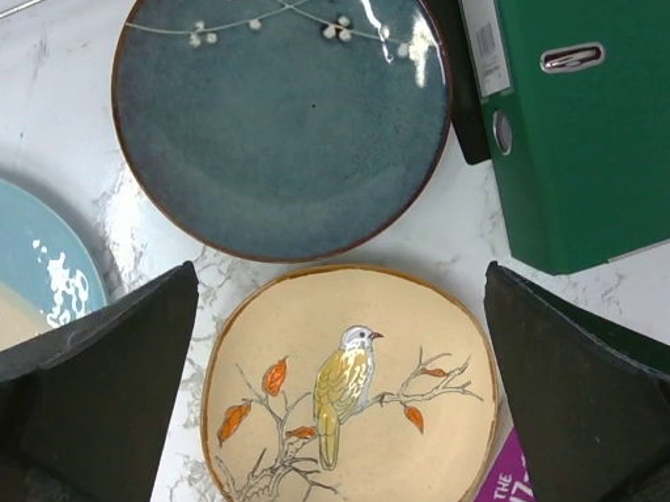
Q1. If the purple book were reflected across the gripper in the camera view, which side of the gripper would it end up on, left or right?
A1. left

Q2. If I slice the image with a vertical cut through the gripper, which piece, left or right, would contain the purple book?
A2. right

